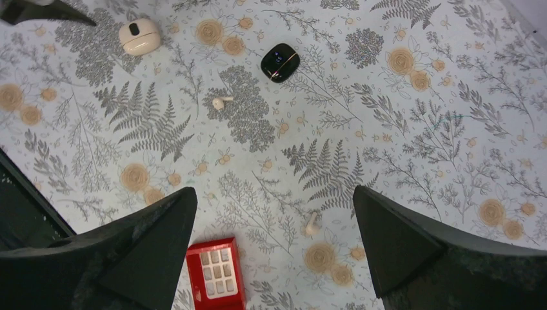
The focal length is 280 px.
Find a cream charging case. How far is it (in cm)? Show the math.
Position in the image: (139, 32)
Opposite edges: (121, 43), (158, 31)
Size in pixels = √((158 - 121)² + (43 - 31)²) = 39 px
Actual size ≈ 5.3 cm
Distance = focal length × actual size / size in pixels = 280 × 5.3 / 39 = 38.1 cm
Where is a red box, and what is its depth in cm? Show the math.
Position in the image: (215, 281)
Opposite edges: (190, 282), (241, 272)
Size in pixels = √((241 - 190)² + (282 - 272)²) = 52 px
Actual size ≈ 7.1 cm
Distance = focal length × actual size / size in pixels = 280 × 7.1 / 52 = 38.2 cm
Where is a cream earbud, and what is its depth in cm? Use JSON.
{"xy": [219, 100], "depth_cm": 39.3}
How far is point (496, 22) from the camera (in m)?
0.422
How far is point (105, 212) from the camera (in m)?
0.396
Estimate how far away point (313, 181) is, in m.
0.405
